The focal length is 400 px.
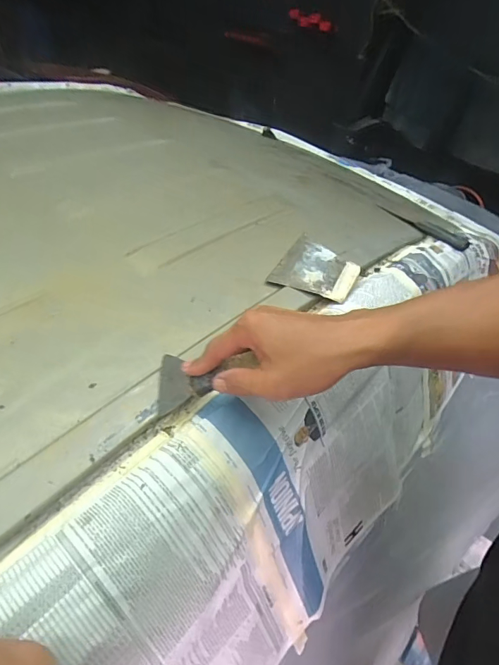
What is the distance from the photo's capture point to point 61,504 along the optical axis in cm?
32.0

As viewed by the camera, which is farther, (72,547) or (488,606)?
(488,606)

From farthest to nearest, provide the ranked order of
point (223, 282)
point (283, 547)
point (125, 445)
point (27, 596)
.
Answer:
1. point (223, 282)
2. point (283, 547)
3. point (125, 445)
4. point (27, 596)

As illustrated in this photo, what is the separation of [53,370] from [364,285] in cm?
40.1

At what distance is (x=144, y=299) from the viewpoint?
45.7 centimetres

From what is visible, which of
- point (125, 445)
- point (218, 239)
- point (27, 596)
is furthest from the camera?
point (218, 239)

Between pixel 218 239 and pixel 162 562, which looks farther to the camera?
pixel 218 239

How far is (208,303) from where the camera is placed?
0.476 meters

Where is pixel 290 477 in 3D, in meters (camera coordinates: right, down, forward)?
(0.040, 0.142, 0.394)

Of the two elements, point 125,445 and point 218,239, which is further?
point 218,239

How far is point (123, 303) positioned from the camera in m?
0.447

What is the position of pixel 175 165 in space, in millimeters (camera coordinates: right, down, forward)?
(-126, -286, 692)

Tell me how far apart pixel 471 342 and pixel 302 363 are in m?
0.131

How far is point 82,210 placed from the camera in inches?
22.59

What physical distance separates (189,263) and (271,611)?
15.59 inches

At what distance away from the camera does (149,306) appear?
1.486 ft

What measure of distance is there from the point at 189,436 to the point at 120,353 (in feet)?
0.374

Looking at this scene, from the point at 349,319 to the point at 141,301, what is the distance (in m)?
0.242

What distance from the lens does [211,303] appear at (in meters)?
0.476

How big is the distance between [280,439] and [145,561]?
152 mm

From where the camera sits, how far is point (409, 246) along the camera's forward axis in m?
0.690

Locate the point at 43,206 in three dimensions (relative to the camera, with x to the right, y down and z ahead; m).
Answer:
(-0.297, -0.183, 0.582)

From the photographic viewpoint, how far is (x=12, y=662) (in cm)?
22.8
